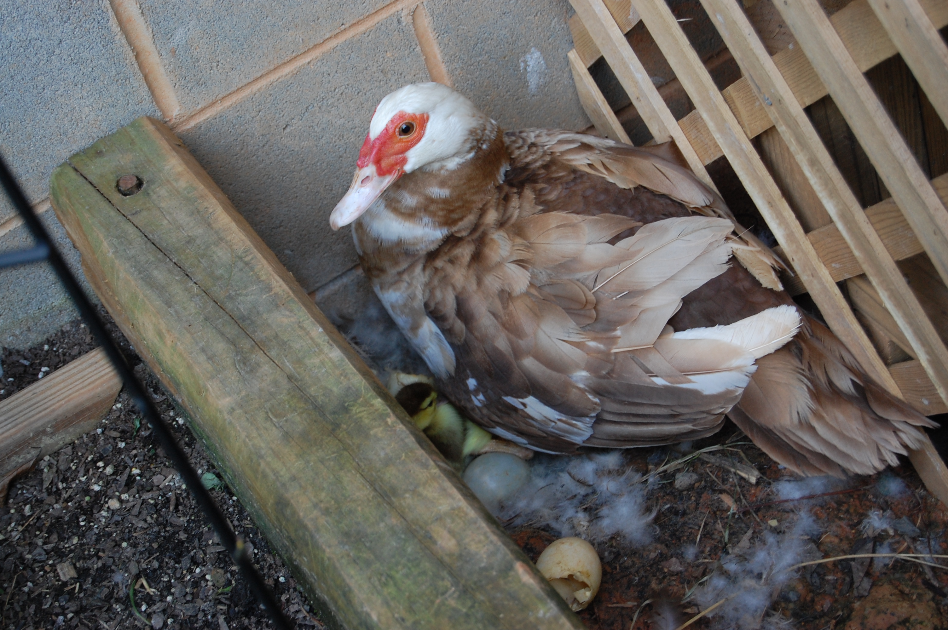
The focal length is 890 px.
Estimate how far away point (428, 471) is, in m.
0.471
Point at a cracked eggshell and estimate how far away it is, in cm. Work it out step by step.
Location: (572, 570)
Edges: (555, 540), (589, 604)
Span in pixels = sqrt((589 - 555)**2 + (604 - 540)**2) = 72 px
True span ~ 4.7 cm
Depth = focal length * true span / span in pixels = 890 * 4.7 / 72 = 58.1 cm
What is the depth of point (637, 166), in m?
0.656
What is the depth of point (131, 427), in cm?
65.8
